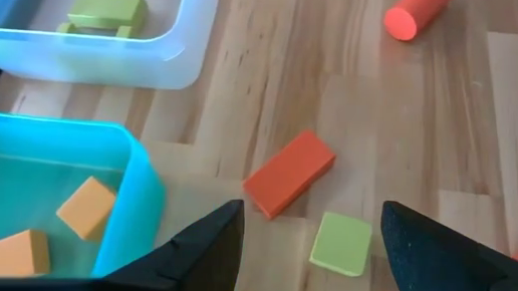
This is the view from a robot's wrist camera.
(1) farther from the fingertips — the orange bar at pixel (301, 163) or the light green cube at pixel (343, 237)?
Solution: The orange bar.
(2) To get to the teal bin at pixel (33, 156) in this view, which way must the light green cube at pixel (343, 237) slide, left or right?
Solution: Left.
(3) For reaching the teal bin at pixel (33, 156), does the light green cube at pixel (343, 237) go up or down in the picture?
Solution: Up.
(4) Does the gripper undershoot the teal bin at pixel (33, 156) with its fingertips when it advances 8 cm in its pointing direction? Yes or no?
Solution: Yes.
